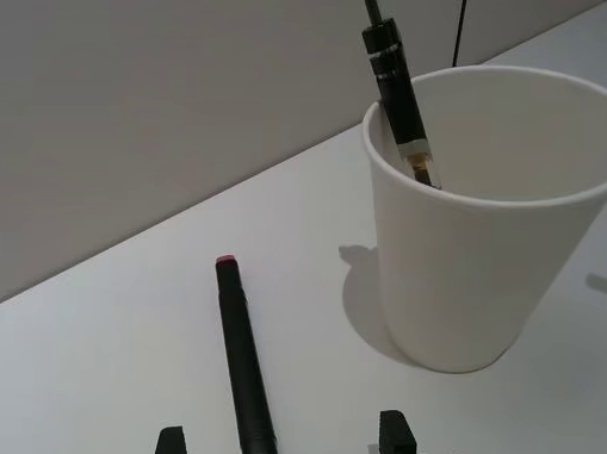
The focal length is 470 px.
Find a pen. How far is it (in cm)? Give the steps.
Location: (251, 404)
Endpoints: (233, 397), (263, 391)
Apparent size = sqrt((263 - 233)**2 + (397 - 391)**2) = 31 px
True size ~ 1.4 cm
Distance from the camera = focal length * true size / apparent size = 470 * 1.4 / 31 = 21.2 cm
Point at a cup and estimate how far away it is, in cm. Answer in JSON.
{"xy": [533, 145], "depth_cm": 18.5}
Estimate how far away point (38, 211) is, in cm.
27.1
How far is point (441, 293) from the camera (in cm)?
17.4
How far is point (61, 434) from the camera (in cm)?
22.3
